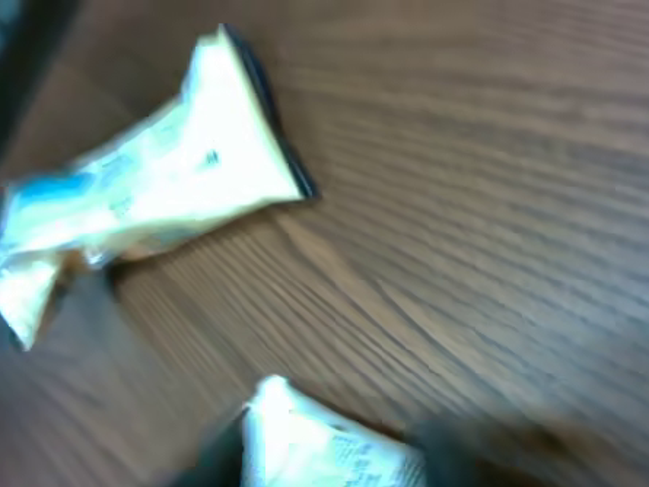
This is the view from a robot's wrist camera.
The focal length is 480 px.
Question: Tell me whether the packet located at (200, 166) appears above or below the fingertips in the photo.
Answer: above

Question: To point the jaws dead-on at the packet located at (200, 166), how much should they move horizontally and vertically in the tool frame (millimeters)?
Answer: 66 millimetres to the left, then 16 millimetres up

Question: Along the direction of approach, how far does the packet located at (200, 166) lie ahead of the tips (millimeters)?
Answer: 162 millimetres

